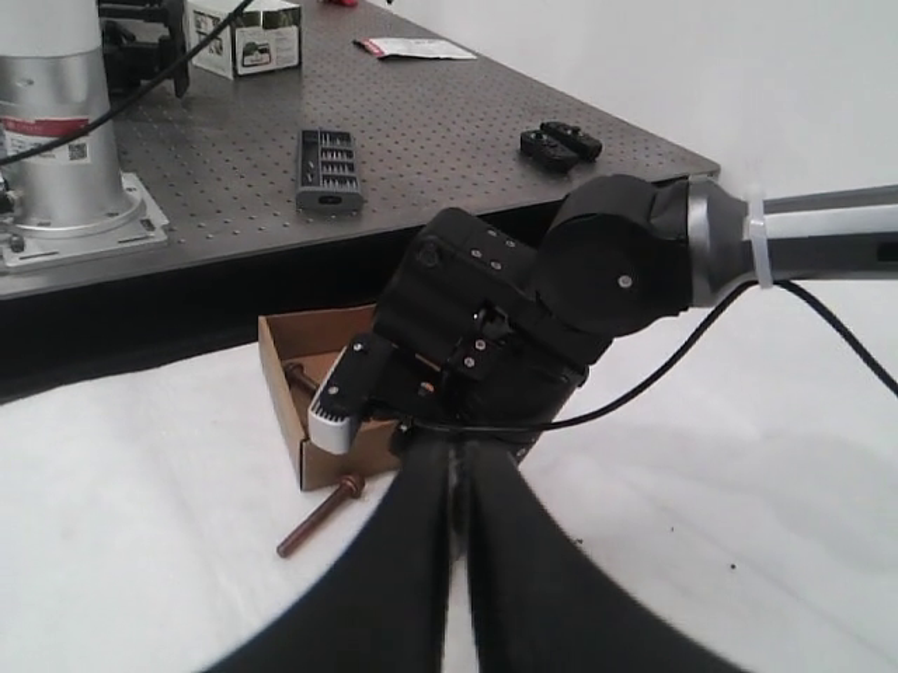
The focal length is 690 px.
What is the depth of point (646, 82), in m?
1.036
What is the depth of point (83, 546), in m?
0.421
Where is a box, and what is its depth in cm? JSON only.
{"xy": [263, 42], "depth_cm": 104.5}
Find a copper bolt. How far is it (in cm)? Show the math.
Position in the image: (351, 487)
Edges: (280, 556), (359, 477)
Span in pixels = sqrt((359 - 280)^2 + (556 - 477)^2) = 112 px
Actual span: about 7.2 cm
Depth = focal length * actual span / span in pixels = 690 * 7.2 / 112 = 44.4 cm
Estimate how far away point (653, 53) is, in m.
1.011
